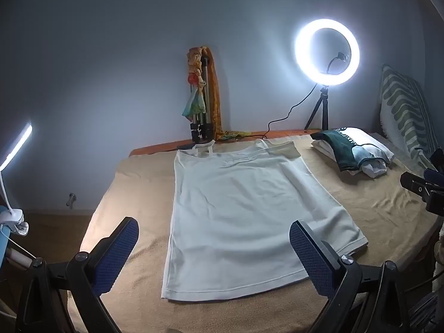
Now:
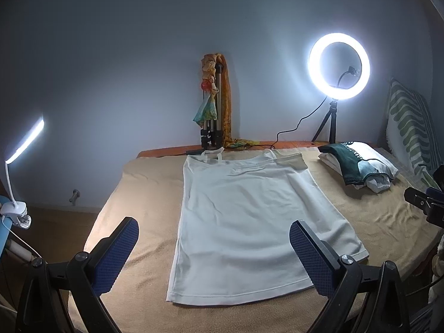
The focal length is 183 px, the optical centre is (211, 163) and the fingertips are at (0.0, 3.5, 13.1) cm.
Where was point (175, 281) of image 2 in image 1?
[169, 277]
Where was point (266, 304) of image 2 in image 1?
[262, 297]
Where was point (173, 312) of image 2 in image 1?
[169, 309]
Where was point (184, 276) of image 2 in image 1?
[178, 272]
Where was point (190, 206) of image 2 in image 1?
[182, 201]
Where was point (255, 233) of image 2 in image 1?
[249, 225]
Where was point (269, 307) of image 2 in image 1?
[266, 301]
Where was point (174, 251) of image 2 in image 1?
[167, 247]
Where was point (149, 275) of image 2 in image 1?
[144, 273]
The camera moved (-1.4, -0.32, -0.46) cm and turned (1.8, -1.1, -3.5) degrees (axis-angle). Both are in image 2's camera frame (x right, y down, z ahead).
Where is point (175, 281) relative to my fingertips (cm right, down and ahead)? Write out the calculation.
In image 1: (169, 277)
Lens distortion: too large to triangulate
Estimated depth ≈ 23.2 cm
Right of the camera ≈ -5.5 cm
Down from the camera ≈ 17.7 cm
From the fingertips = (right, down, depth) - fingertips = (-5.5, 17.7, 23.2) - (0.0, 3.5, 13.1) = (-5.5, 14.2, 10.1) cm
Between the fingers? no
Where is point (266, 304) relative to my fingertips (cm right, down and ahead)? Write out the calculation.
In image 1: (262, 297)
Lens distortion: too large to triangulate
Estimated depth ≈ 19.7 cm
Right of the camera ≈ 7.8 cm
Down from the camera ≈ 20.1 cm
From the fingertips = (right, down, depth) - fingertips = (7.8, 20.1, 19.7) - (0.0, 3.5, 13.1) = (7.8, 16.6, 6.6) cm
Between the fingers? no
